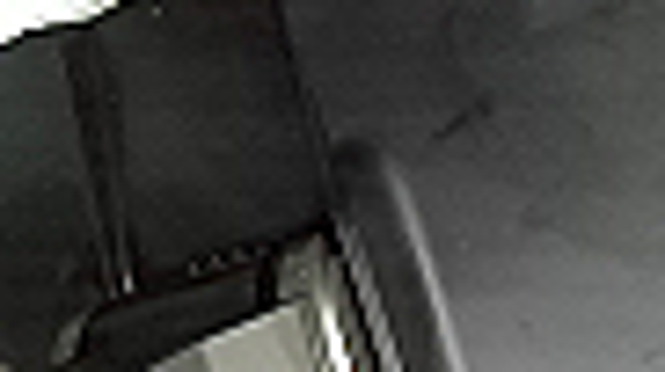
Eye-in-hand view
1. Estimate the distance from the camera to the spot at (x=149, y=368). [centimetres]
around 21.5 centimeters
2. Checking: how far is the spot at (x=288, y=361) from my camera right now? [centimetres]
around 29.8 centimeters
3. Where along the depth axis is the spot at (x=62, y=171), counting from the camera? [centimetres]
around 48.9 centimeters
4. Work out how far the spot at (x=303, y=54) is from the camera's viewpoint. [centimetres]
around 43.2 centimeters
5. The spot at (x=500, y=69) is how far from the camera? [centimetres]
around 39.9 centimeters
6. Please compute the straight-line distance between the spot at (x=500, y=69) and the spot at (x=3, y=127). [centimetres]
around 37.7 centimeters
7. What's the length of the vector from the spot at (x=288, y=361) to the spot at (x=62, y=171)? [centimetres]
around 28.2 centimeters
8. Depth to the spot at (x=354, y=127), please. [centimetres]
around 41.6 centimeters
